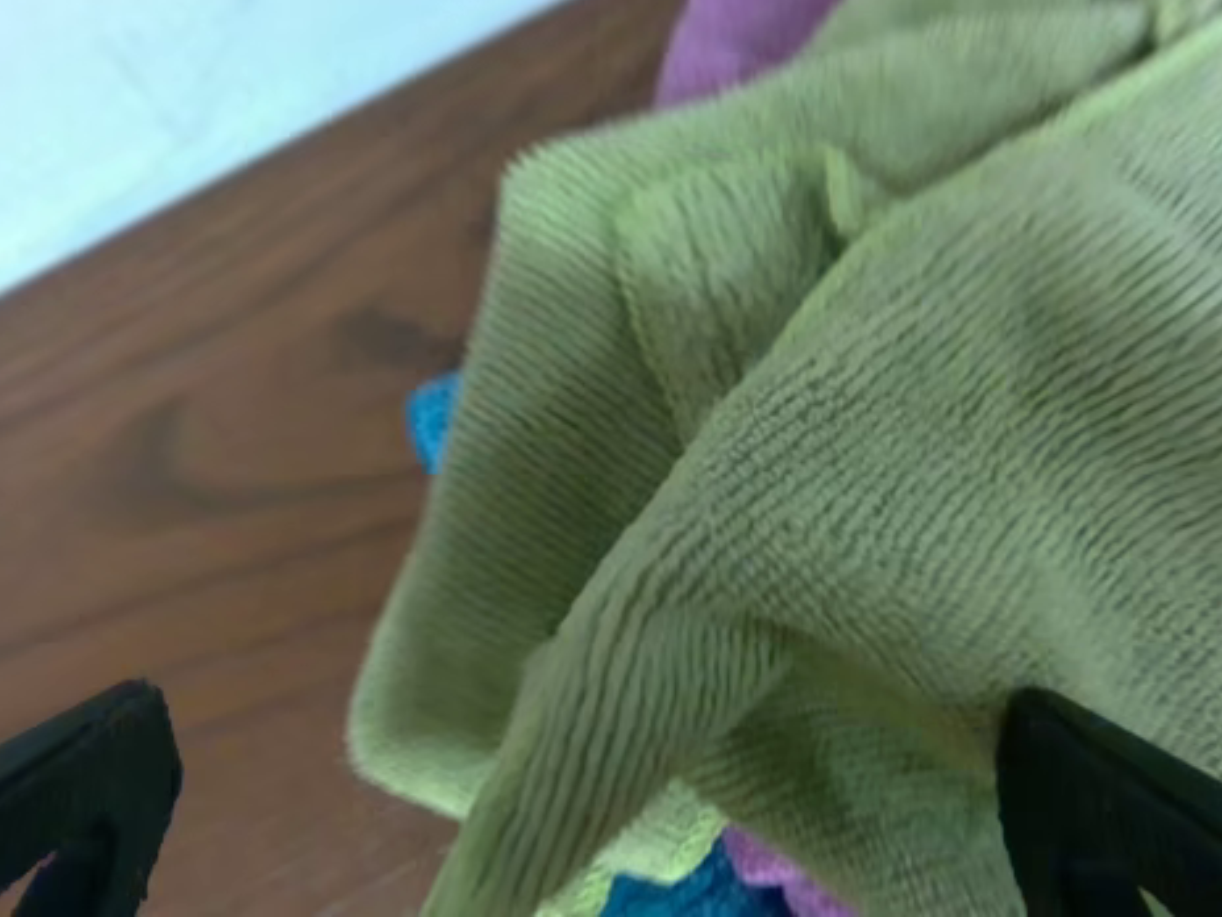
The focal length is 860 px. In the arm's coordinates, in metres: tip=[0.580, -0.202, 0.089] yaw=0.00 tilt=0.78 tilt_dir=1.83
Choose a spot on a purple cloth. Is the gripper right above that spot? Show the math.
Purple cloth: at (746, 17)
Going straight down, the gripper lands at: (575, 753)
Error right in the image ≈ 0.023 m
Error up in the image ≈ 0.124 m
Image right, in the arm's axes = (cos(yaw), sin(yaw)) = (cos(0.00), sin(0.00)) = (1.000, 0.000)
Image up, in the arm's axes = (-sin(yaw), cos(yaw)) = (0.000, 1.000)
Move = error right × image right + error up × image up = 0.023 × (1.000, 0.000) + 0.124 × (0.000, 1.000) = (0.023, 0.124) m
Goal = tip + move = (0.580, -0.202) + (0.023, 0.124) = (0.603, -0.078) m
Length of the move = √(0.023² + 0.124²) = 0.126 m
Lined up (within 0.02 m)? 0.126 ≥ 0.02, so no
